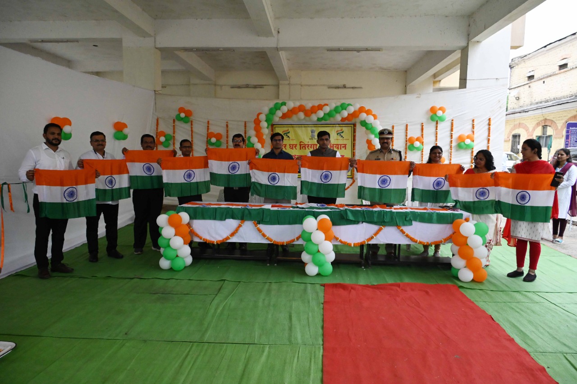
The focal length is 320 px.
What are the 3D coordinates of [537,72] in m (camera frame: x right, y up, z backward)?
(11.37, 5.47, -14.78)

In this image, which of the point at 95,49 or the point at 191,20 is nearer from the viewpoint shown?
the point at 191,20

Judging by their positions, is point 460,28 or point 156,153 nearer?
point 156,153

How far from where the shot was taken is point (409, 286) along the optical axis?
135 inches

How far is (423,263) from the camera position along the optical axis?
4.07 m

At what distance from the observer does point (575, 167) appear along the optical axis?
489 centimetres

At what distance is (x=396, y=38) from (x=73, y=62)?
31.3 ft

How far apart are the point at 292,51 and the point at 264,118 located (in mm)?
2075

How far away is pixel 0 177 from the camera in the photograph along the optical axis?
3.70m

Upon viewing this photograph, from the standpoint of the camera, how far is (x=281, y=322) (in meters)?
2.72

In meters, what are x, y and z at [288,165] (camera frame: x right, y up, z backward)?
(0.00, 0.36, -4.39)

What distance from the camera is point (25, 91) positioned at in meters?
4.01

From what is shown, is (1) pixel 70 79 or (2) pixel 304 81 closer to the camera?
(1) pixel 70 79

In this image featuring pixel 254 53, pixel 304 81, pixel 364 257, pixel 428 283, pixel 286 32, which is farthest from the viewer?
pixel 304 81

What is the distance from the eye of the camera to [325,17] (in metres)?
6.25

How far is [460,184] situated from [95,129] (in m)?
5.51

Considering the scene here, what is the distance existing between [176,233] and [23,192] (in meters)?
2.10

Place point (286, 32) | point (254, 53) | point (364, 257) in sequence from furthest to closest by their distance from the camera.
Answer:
point (254, 53) > point (286, 32) > point (364, 257)

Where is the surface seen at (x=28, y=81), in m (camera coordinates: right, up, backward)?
(-3.25, 1.38, -4.04)

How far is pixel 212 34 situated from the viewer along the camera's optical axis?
21.0 ft

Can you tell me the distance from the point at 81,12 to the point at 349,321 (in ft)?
23.6

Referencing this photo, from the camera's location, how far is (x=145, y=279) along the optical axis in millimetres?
3584

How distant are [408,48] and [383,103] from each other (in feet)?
3.66
